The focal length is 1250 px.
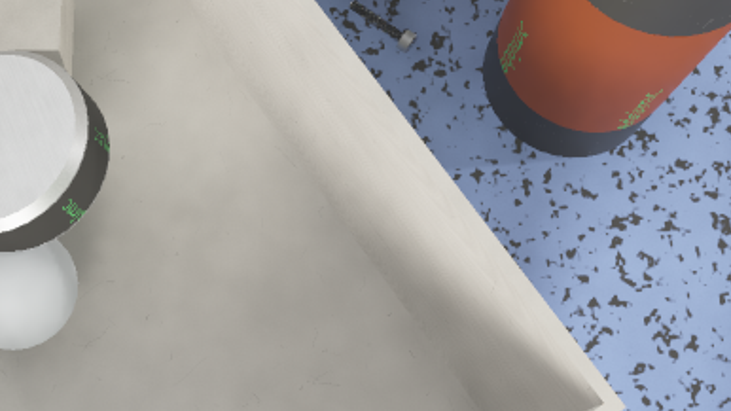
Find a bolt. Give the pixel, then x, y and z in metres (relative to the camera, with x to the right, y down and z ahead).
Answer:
(381,23), at (0.008, -0.094, 0.642)

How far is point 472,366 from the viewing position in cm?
56.2

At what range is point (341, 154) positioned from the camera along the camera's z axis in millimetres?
542

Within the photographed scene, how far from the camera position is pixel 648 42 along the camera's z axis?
0.499m

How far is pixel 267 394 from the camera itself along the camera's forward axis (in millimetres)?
591

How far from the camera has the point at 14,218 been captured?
20.05 inches

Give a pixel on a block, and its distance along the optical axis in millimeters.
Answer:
(19, 12), 582 millimeters

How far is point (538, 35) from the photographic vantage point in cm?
54.7

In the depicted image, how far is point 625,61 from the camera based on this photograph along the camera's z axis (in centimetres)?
51.9
